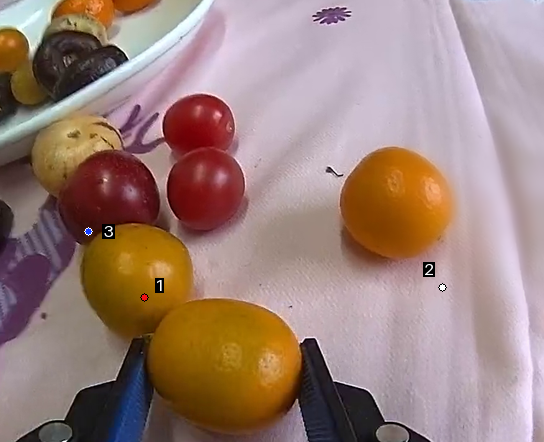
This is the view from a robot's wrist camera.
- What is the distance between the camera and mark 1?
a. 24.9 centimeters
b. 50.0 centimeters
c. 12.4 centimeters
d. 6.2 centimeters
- c. 12.4 centimeters
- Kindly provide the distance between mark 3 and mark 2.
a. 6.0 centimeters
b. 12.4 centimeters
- b. 12.4 centimeters
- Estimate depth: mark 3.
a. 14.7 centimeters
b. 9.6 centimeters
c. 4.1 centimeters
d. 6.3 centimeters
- a. 14.7 centimeters
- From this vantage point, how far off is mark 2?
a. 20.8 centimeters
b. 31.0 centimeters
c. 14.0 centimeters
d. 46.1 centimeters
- c. 14.0 centimeters
